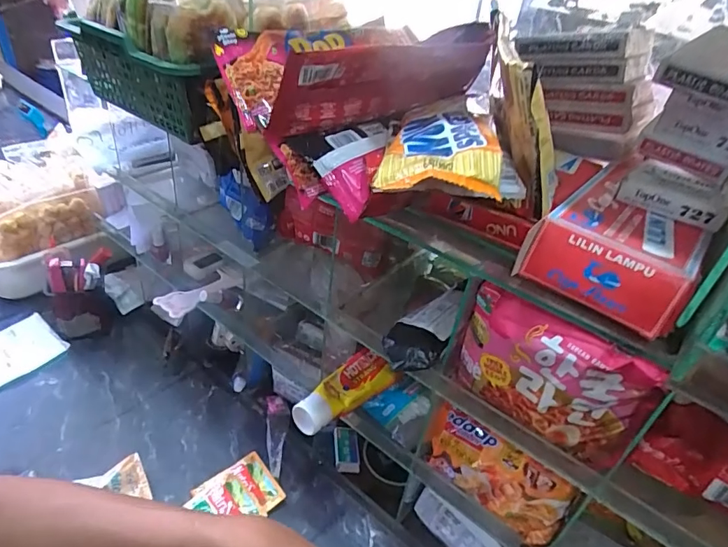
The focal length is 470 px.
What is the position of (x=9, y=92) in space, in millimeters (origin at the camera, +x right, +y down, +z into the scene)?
(-1216, -621, 1532)

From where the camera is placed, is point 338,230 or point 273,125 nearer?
point 273,125

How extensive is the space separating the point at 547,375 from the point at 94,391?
0.599m

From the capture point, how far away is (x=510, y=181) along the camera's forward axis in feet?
1.032

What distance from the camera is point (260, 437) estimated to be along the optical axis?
0.616 m

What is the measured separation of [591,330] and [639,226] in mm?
79

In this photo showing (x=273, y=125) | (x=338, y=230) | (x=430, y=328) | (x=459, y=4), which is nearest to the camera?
(x=273, y=125)

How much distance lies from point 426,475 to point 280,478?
20.3 cm

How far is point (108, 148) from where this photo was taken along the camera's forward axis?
2.198ft

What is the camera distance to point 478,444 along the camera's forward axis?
1.427 feet

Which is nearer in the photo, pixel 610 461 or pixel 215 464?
pixel 610 461

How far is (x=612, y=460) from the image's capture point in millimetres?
339

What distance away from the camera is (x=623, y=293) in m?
0.292

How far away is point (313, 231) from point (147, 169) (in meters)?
0.339

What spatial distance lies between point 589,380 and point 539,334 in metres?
0.041

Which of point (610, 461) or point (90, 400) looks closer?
point (610, 461)

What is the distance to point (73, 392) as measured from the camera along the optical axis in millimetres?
634

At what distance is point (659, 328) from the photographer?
0.287m

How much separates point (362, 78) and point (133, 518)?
0.377 meters

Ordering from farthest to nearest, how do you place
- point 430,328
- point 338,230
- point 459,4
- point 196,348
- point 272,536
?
point 459,4 → point 196,348 → point 338,230 → point 430,328 → point 272,536

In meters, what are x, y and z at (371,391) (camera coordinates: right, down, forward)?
(0.007, 0.128, 0.513)

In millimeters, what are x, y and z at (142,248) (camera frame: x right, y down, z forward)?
(-330, -37, 678)

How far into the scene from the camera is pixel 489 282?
354 mm
